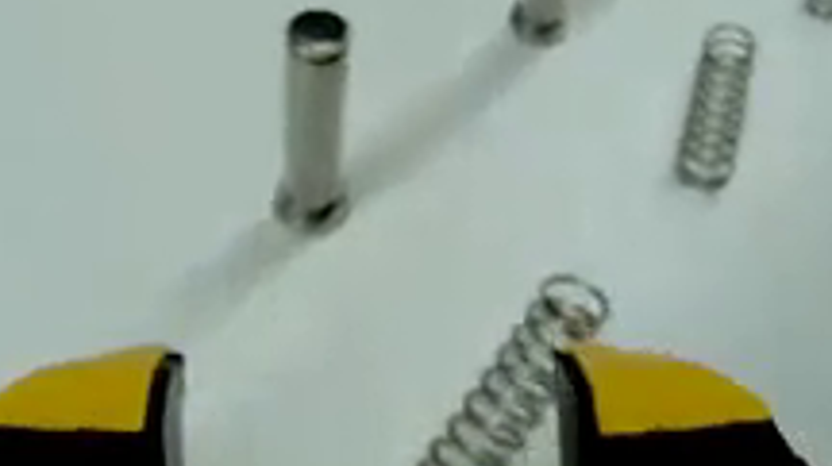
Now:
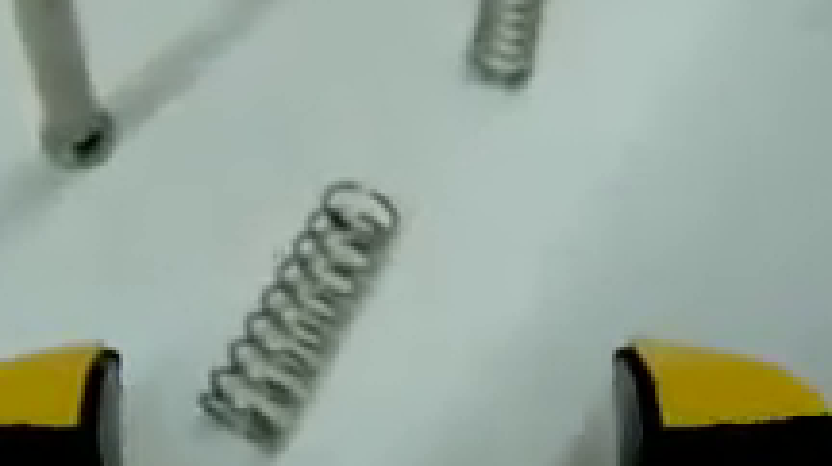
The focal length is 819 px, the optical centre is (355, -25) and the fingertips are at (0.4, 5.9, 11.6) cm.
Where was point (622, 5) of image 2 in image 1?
[809, 114]
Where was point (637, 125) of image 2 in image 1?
[814, 233]
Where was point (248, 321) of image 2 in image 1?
[468, 398]
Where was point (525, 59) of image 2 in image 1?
[725, 165]
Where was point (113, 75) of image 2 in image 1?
[349, 149]
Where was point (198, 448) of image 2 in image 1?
out of view
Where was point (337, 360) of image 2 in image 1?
[538, 433]
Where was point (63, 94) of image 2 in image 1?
[310, 169]
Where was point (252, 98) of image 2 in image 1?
[477, 182]
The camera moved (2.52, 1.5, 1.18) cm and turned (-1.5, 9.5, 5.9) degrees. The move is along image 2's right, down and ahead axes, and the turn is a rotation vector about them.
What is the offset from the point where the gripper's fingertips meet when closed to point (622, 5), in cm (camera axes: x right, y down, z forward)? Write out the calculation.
In image 1: (809, 114)
Lens distortion: too large to triangulate
Depth by eye ~ 21.5 cm
Right of the camera ~ 7.3 cm
Down from the camera ~ 0.8 cm
Offset = (right, down, depth) - fingertips = (7.3, 0.8, 21.5) - (0.4, 5.9, 11.6) = (6.9, -5.1, 9.9) cm
Between the fingers? no
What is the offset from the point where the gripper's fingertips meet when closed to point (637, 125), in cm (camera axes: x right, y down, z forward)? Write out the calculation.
In image 1: (814, 233)
Lens distortion: too large to triangulate
Depth by eye ~ 18.4 cm
Right of the camera ~ 6.7 cm
Down from the camera ~ 3.6 cm
Offset = (right, down, depth) - fingertips = (6.7, 3.6, 18.4) - (0.4, 5.9, 11.6) = (6.3, -2.3, 6.8) cm
Between the fingers? no
